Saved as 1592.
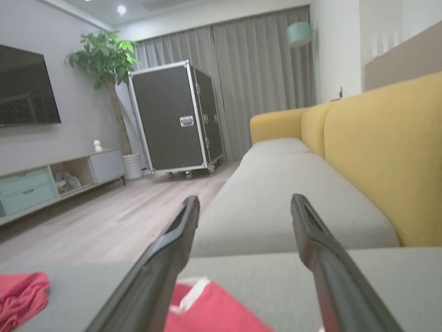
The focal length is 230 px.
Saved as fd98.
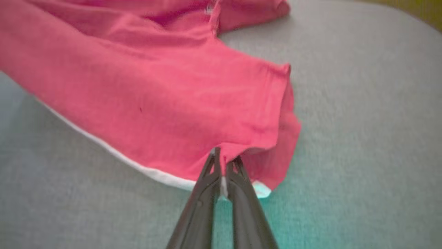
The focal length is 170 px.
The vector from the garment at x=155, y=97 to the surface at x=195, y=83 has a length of 4 centimeters.
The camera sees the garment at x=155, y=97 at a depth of 14 centimeters.
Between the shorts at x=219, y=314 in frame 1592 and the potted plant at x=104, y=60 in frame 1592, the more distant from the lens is the potted plant.
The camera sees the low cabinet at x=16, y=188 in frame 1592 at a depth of 188 centimeters.
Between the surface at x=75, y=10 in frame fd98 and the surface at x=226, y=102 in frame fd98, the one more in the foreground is the surface at x=226, y=102 in frame fd98.
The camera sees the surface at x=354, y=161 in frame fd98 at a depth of 14 centimeters.
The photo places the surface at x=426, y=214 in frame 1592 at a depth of 45 centimeters.
